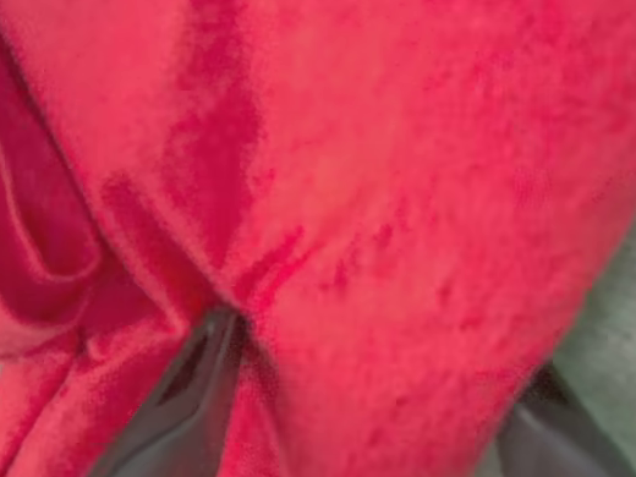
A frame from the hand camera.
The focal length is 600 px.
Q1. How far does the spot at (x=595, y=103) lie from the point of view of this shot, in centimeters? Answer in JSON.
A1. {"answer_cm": 7.3}

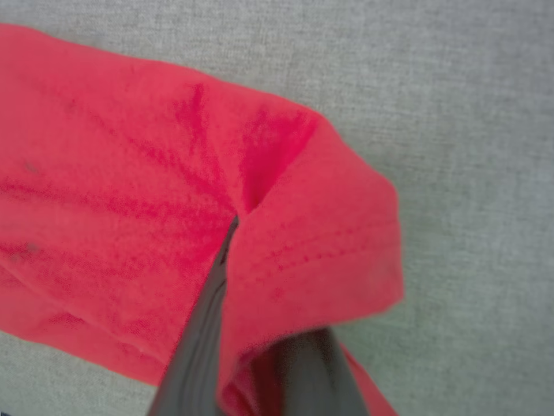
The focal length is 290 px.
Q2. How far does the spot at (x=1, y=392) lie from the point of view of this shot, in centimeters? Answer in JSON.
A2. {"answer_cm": 12.4}

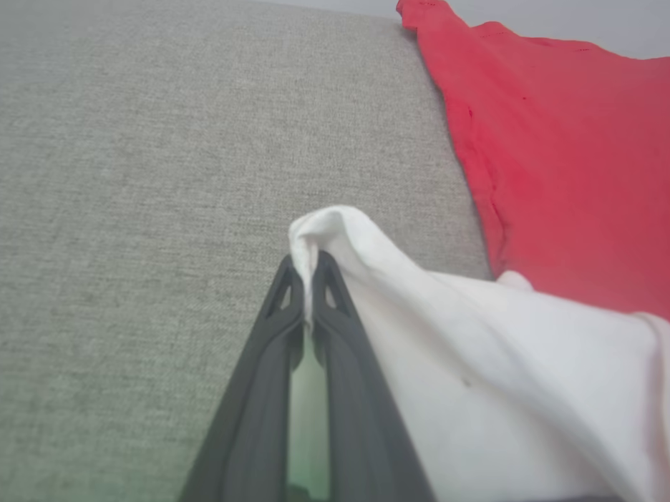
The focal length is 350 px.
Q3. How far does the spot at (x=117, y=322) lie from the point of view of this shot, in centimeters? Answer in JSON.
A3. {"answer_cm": 10.3}

